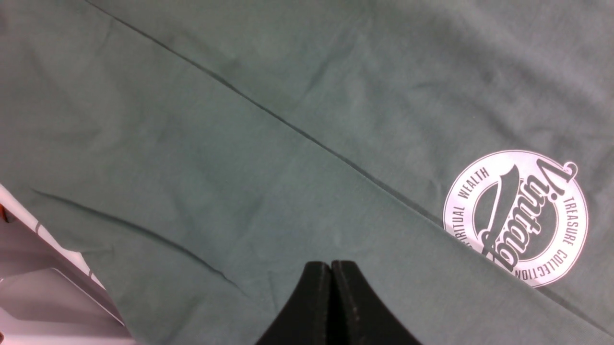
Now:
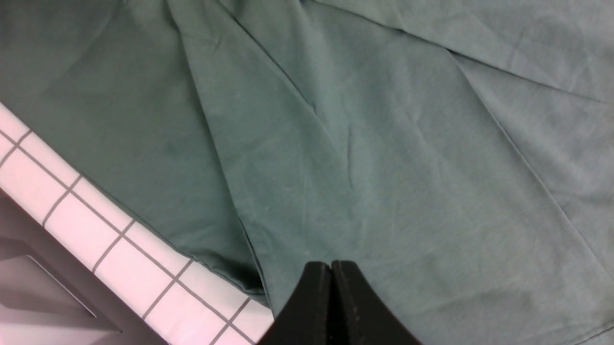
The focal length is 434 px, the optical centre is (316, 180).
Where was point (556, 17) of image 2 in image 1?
out of view
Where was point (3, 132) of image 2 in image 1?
out of view
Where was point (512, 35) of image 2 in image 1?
out of view
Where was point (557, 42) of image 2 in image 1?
out of view
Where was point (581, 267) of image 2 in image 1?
out of view
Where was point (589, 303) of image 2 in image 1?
out of view
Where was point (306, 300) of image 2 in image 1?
on the gripper
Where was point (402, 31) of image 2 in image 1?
out of view
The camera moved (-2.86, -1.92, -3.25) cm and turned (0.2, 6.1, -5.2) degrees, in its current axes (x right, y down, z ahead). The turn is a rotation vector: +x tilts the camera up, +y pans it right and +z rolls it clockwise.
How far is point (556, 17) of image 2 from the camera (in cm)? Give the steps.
Same point in image 1: out of view, so can't triangulate
Depth: about 30.1 cm
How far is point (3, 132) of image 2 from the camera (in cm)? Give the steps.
Same point in image 1: out of view, so can't triangulate
Depth: about 30.7 cm
